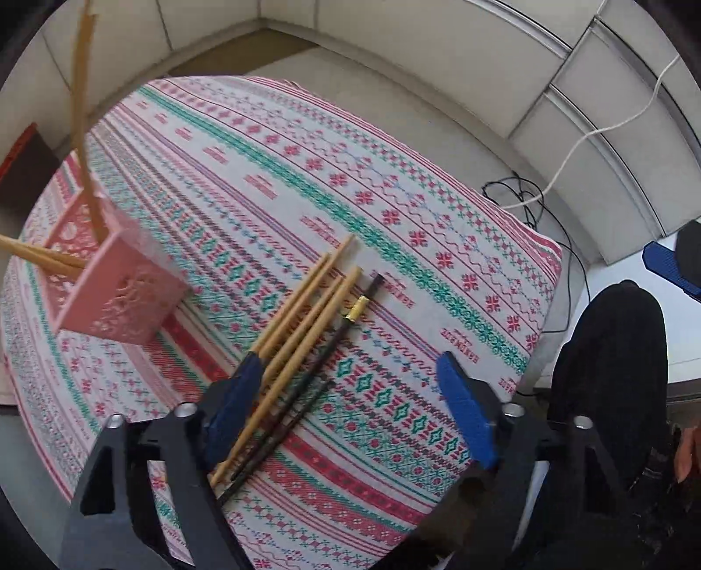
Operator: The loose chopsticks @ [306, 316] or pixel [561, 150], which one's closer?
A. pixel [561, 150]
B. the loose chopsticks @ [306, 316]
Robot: B
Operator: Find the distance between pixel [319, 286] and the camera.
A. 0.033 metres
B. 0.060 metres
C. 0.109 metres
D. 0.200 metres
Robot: D
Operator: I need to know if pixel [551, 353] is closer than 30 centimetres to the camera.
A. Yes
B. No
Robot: B
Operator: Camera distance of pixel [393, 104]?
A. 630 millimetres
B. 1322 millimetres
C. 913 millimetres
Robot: A
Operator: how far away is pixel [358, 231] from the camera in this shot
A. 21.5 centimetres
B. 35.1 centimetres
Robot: A
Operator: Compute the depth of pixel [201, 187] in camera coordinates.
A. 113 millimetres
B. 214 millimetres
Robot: B
